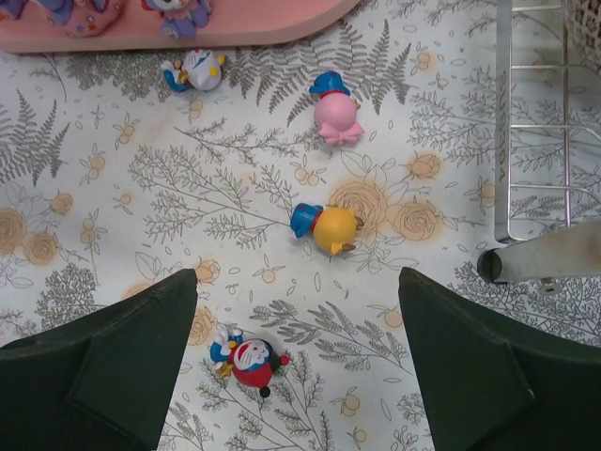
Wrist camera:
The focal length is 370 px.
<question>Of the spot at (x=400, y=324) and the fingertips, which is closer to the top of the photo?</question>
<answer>The fingertips</answer>
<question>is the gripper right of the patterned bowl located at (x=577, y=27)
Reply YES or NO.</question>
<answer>NO</answer>
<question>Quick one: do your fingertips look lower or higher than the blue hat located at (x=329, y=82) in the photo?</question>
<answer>Lower</answer>
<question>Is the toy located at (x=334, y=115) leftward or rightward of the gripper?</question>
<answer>Right</answer>
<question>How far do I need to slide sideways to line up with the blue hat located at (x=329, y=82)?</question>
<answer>Right by 0.020 meters</answer>
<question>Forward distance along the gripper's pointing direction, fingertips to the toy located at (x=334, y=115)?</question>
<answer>Around 0.137 meters</answer>
